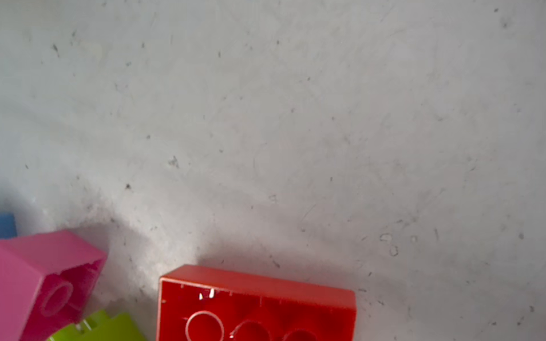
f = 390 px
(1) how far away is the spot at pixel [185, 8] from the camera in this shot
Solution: It's about 150 millimeters away.
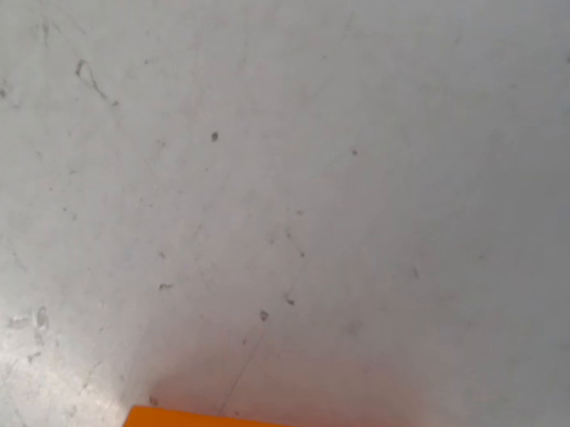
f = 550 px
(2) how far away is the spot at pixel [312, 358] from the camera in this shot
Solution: It's about 115 millimeters away.
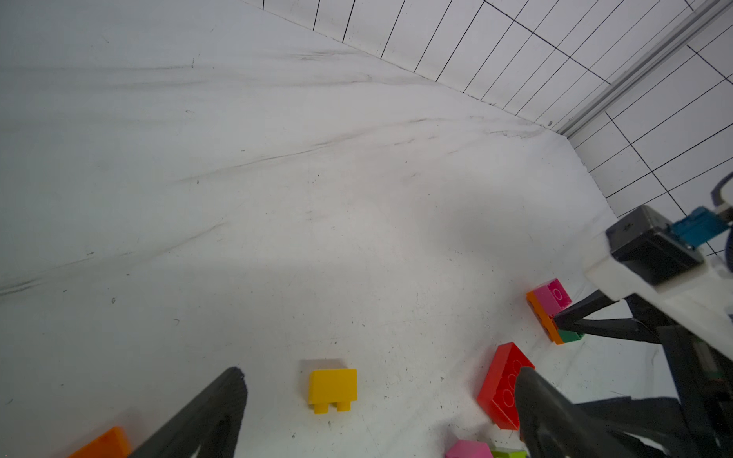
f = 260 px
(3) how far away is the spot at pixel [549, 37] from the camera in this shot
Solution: It's about 515 millimeters away.
